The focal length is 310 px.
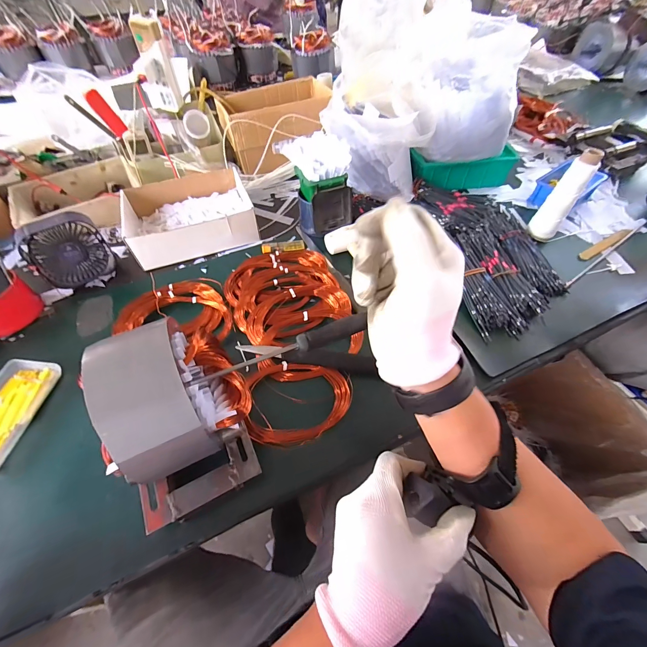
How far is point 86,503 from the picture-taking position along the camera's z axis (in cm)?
38.0

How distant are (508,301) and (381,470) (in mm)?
409

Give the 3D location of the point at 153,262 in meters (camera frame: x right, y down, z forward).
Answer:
(-0.332, -0.120, 0.601)

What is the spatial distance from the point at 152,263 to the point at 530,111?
117.4cm

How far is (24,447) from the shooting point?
0.410m

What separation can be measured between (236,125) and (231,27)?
2.681 ft

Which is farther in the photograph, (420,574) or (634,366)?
(634,366)

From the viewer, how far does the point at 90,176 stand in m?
0.735

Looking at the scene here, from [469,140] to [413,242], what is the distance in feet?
2.003

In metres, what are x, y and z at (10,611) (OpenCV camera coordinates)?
(-0.326, 0.300, 0.320)

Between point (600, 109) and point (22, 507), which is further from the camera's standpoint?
point (600, 109)

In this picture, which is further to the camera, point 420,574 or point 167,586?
point 167,586

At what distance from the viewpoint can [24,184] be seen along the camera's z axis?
2.251ft

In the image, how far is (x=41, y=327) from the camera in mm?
525

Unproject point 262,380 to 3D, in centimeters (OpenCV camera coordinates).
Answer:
(-9.1, 8.6, 46.3)

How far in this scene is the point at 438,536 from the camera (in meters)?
0.232

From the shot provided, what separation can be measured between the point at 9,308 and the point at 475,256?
816 mm

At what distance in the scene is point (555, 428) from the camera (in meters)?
0.982

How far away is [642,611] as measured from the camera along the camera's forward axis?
21.3 cm

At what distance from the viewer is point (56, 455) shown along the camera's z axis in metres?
0.407

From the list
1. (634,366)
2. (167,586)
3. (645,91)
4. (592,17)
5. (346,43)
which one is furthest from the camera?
(592,17)

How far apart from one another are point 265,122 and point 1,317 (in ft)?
2.133

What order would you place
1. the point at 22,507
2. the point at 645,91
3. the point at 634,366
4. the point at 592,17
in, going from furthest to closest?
1. the point at 592,17
2. the point at 645,91
3. the point at 634,366
4. the point at 22,507
